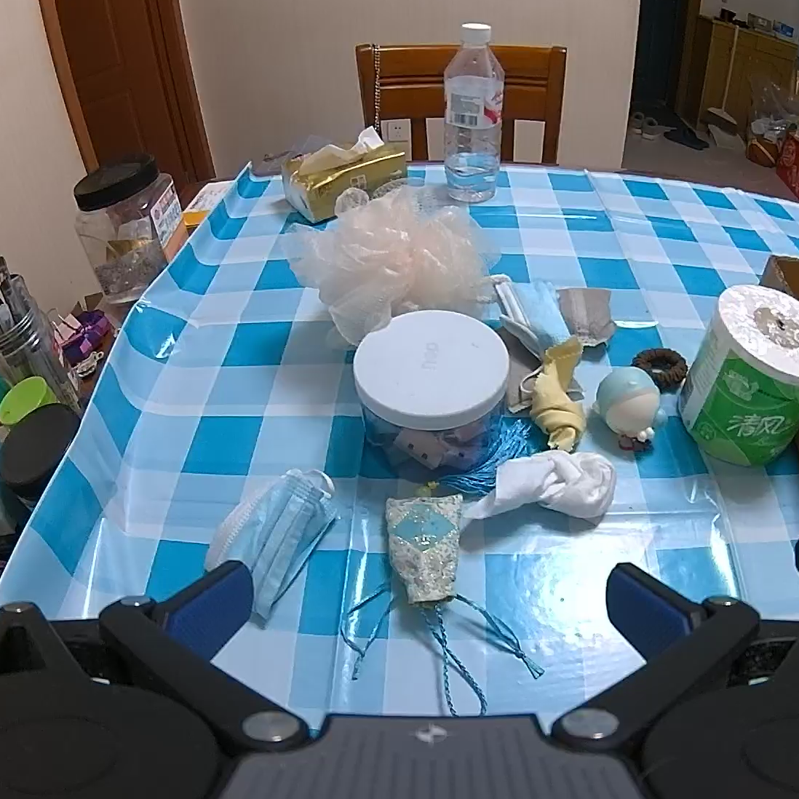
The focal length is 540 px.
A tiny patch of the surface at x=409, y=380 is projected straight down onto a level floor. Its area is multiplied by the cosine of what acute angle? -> 0°
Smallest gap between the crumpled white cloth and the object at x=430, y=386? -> 2.1 cm
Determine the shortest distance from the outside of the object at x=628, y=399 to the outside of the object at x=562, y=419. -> 1.0 cm
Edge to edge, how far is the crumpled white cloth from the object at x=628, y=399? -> 4.0 cm
